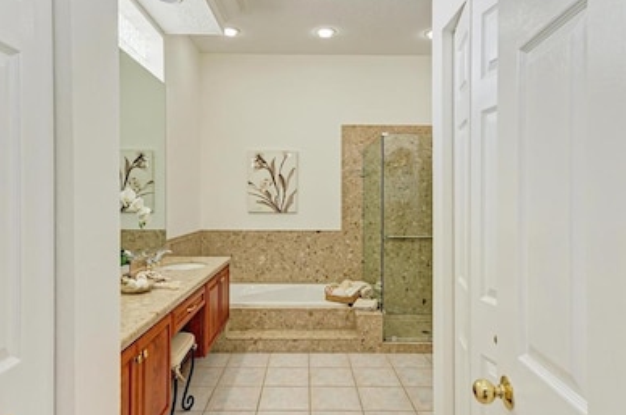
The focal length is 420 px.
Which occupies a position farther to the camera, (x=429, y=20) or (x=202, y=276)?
(x=429, y=20)

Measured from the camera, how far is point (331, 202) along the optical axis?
4484mm

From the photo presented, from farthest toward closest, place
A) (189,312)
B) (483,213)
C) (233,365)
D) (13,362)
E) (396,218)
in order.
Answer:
(396,218), (233,365), (189,312), (483,213), (13,362)

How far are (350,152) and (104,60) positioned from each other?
3466 millimetres

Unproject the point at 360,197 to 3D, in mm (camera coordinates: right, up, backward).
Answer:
(504, 103, -4484)

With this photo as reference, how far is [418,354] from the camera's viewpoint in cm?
371

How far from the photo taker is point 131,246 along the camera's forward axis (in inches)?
105

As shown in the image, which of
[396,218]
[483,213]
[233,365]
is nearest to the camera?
[483,213]

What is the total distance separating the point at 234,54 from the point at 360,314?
9.53 ft

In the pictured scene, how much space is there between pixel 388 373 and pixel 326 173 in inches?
81.6

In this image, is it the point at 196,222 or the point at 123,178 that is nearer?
the point at 123,178

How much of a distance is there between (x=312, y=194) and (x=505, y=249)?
355cm

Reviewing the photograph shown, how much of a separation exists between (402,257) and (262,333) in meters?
1.51

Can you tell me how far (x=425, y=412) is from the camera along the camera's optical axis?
271 centimetres

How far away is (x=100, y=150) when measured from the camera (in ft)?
3.75

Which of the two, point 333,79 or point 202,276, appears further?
point 333,79

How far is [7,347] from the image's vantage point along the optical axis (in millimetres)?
851

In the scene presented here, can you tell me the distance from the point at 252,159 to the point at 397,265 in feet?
6.03

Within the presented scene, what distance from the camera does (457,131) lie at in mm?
1808

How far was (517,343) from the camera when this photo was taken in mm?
902

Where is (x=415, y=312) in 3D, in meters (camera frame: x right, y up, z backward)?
(0.96, -0.98, -3.98)

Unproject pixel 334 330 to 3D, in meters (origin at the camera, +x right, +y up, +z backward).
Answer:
(0.20, -1.13, -3.90)

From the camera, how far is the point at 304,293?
4.34 metres
